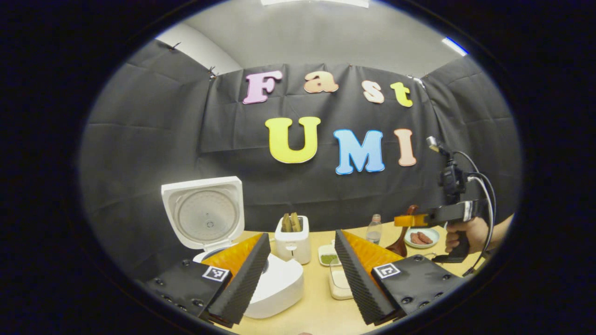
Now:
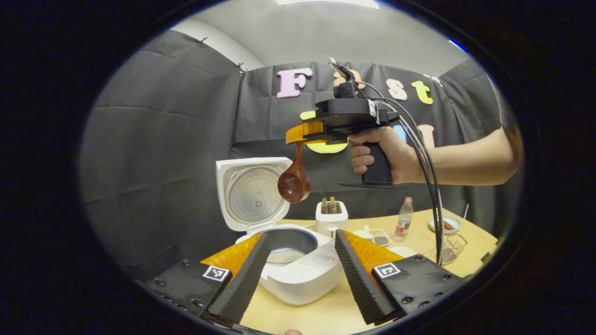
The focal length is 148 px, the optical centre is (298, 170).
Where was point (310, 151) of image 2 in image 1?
[275, 161]
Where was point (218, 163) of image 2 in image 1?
[162, 187]
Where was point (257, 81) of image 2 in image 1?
[225, 86]
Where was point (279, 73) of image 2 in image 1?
[248, 77]
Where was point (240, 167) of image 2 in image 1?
[185, 191]
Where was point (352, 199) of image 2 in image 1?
[321, 213]
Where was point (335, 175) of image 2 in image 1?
[302, 185]
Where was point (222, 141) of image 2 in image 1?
[187, 152]
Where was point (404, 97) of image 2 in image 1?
[381, 99]
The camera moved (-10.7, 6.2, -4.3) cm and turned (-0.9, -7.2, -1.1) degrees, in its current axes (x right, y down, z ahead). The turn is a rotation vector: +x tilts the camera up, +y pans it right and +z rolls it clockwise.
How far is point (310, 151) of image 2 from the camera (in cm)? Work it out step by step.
Same point in image 1: (275, 161)
Lens distortion: small
Corrected for the turn = (275, 161) rotated by (0.9, 7.2, 1.1) degrees = (294, 159)
Disparity in x = 294 - 310 = -16 px
Pixels from centre = 294 - 298 = -4 px
Depth = (focal length × move right - pixels from centre × move ahead) / disparity = (148 × (-10.7) - (-4) × (-4.3)) / (-16) = (-1583.6 - 17.2) / (-16) = -1600.8 / (-16) = 100.0 cm
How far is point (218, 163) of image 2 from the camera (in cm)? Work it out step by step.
Same point in image 1: (162, 187)
Lens distortion: too large to triangulate
Depth by eye ≈ 35.1 cm
